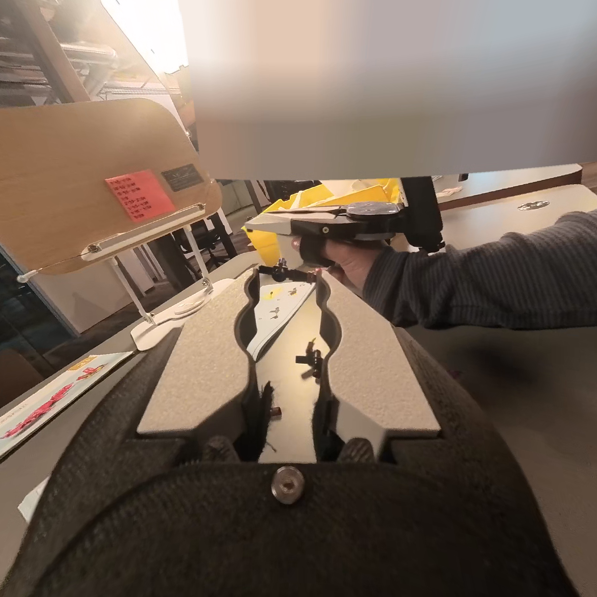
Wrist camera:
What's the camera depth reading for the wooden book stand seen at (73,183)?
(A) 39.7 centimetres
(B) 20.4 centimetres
A
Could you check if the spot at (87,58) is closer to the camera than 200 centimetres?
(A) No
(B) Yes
A
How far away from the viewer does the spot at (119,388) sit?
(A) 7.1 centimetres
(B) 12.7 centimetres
A
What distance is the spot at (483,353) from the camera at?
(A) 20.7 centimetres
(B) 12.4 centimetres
A
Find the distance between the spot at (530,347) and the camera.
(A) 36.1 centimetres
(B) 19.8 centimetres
B
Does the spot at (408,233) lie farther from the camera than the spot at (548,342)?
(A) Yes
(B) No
A
